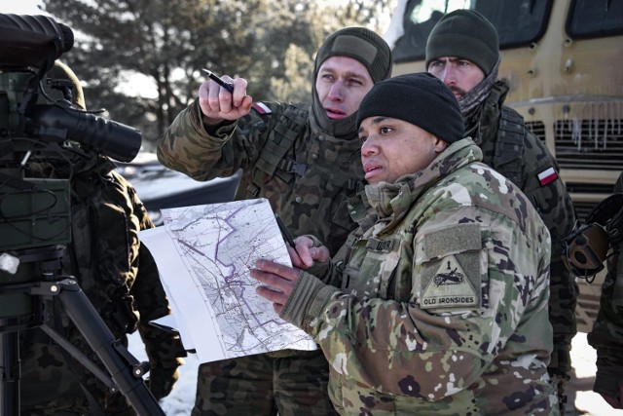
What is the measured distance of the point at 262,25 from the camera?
960 inches

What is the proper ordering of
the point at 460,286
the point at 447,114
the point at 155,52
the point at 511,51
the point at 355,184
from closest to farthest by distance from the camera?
the point at 460,286
the point at 447,114
the point at 355,184
the point at 511,51
the point at 155,52

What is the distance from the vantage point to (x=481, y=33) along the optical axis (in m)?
3.07

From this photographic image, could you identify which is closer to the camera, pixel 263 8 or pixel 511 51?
pixel 511 51

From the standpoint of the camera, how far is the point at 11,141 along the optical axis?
1774mm

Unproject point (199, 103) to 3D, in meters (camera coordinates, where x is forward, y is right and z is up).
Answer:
(2.31, -0.37, 0.34)

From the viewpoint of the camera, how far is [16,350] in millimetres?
1877

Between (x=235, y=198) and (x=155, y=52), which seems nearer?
(x=235, y=198)

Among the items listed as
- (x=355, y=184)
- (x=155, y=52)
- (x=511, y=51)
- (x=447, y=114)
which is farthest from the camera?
(x=155, y=52)

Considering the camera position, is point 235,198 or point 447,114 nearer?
point 447,114

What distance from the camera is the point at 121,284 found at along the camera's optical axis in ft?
8.83

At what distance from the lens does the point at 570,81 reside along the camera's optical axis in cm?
409

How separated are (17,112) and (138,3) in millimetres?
22037

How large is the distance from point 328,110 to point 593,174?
2.08 metres

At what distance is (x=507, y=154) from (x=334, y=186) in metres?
0.78

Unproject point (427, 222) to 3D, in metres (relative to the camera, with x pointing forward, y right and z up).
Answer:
(1.60, 0.26, -0.03)

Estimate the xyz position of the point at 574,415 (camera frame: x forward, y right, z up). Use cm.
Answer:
(419, 156, -123)

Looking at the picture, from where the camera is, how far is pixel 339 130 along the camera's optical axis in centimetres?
255

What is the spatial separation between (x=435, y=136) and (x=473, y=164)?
126 mm

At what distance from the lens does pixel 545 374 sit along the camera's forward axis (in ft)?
5.60

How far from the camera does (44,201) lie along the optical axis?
1856mm

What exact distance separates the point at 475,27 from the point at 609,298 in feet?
4.15

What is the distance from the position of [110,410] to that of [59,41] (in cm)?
150
